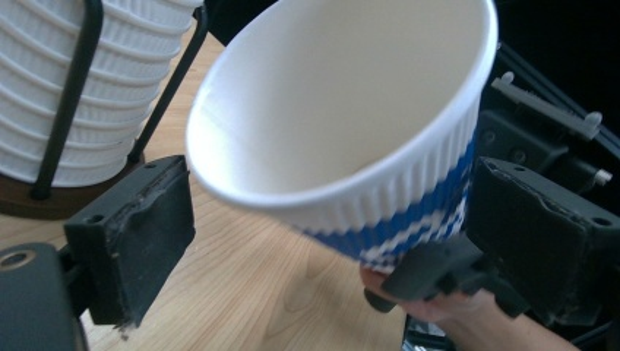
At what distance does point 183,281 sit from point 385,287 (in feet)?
0.450

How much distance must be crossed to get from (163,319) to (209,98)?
133mm

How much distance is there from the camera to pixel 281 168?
4.44 inches

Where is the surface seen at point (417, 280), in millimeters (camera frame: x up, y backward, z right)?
(-34, -102, 35)

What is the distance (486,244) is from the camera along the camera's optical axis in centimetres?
8.4

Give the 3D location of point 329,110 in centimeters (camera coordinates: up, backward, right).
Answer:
(2.4, -11.8, 0.7)

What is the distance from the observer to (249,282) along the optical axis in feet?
0.739

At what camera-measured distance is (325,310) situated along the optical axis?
0.829 feet

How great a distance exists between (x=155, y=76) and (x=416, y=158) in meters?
0.153

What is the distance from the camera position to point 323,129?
0.394ft

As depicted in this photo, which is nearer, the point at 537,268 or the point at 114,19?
the point at 537,268

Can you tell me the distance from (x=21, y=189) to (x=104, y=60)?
0.275 feet

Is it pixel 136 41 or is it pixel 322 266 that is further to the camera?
pixel 322 266

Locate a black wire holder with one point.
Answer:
(69, 103)

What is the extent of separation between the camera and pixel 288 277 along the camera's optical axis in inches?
9.99

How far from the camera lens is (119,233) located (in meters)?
0.064

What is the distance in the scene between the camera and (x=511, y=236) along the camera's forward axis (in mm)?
76
